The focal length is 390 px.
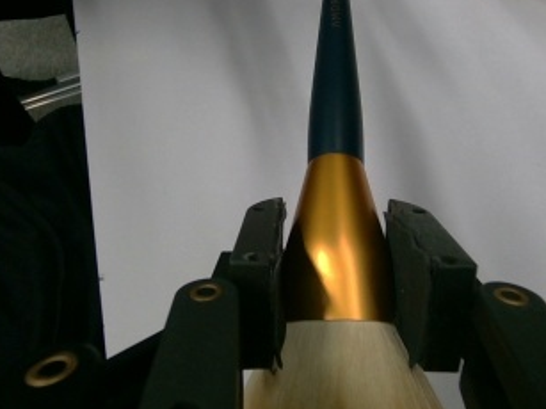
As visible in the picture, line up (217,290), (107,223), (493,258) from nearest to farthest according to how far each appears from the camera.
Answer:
(217,290), (493,258), (107,223)

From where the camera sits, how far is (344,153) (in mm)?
93

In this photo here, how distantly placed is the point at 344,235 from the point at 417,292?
1.9cm

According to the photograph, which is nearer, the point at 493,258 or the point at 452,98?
the point at 493,258

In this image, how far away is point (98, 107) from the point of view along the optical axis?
0.262 meters

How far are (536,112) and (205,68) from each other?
8.07 inches

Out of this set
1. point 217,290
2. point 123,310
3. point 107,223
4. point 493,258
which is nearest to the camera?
point 217,290

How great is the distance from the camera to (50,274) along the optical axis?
315 millimetres

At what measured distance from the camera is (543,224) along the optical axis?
0.186 meters

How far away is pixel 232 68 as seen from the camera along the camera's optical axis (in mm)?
257

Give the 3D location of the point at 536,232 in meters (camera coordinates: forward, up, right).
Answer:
(0.185, -0.014, 0.132)

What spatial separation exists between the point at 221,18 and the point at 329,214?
24.0 centimetres

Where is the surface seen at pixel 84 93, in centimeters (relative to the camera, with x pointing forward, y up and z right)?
(26.9, 7.6, -12.8)

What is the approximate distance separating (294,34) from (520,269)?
19.7 centimetres

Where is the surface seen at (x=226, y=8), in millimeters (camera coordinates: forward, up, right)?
(280, 142, -33)

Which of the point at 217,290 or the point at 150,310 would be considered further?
the point at 150,310

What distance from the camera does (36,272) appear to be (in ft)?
1.028

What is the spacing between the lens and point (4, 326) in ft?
0.964

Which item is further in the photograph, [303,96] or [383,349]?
[303,96]

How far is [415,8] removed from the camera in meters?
0.253

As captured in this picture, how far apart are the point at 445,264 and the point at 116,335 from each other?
0.598 ft

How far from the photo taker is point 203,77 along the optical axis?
25.8 cm

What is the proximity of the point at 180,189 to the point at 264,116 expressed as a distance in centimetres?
6.7
